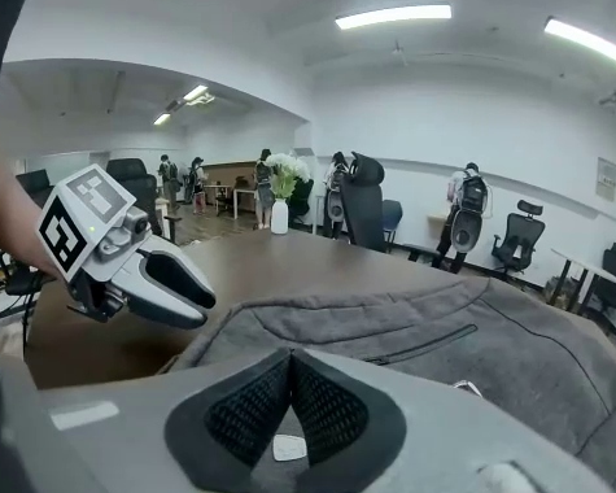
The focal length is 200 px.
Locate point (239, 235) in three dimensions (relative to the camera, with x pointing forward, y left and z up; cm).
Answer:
(65.7, 23.8, 4.0)

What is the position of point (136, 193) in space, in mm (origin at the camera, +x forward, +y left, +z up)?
(1262, 1399, 451)

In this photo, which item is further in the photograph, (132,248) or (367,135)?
(367,135)

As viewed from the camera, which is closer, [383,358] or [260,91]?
[383,358]

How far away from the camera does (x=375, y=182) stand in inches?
44.91

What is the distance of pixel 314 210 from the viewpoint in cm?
369.1

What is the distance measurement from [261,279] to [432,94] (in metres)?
3.46

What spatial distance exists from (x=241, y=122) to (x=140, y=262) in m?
5.58

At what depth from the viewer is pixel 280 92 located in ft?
8.40

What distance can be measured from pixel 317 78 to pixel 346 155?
1.64m

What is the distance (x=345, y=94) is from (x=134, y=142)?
603.5cm

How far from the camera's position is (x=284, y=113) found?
2.92 meters

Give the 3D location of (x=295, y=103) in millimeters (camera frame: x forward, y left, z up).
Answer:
(2855, 181, 2374)

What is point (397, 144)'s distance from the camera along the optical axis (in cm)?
272.2

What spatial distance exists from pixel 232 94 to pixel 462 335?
10.227ft

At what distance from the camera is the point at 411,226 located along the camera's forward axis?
2940 mm

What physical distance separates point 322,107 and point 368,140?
3.673 ft

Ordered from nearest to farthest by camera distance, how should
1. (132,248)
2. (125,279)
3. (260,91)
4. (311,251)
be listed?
(125,279), (132,248), (311,251), (260,91)

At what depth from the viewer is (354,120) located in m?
2.96

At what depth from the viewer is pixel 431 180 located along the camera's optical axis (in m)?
2.63

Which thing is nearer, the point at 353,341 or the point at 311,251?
the point at 353,341

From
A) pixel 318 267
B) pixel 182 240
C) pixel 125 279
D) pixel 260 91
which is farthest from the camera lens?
pixel 182 240

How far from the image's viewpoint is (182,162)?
5.40 metres
